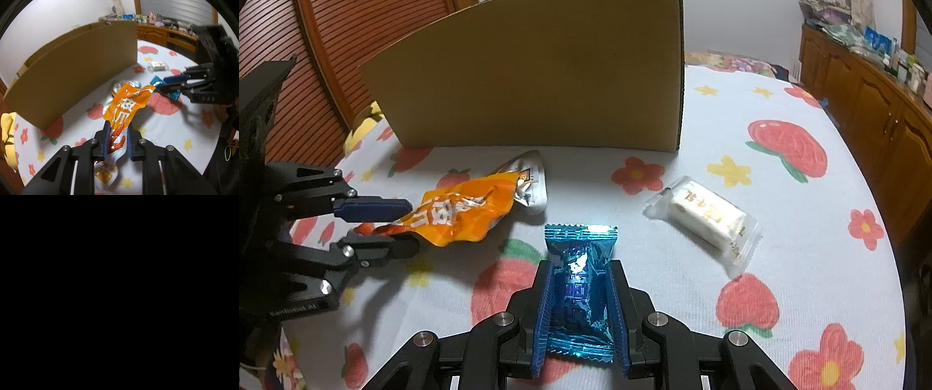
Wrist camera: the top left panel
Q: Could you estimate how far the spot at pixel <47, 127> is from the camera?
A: 15.4 cm
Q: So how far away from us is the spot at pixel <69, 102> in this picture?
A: 16.8 cm
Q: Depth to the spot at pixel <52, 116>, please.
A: 15.2 cm
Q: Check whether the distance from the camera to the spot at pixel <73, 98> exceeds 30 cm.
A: No
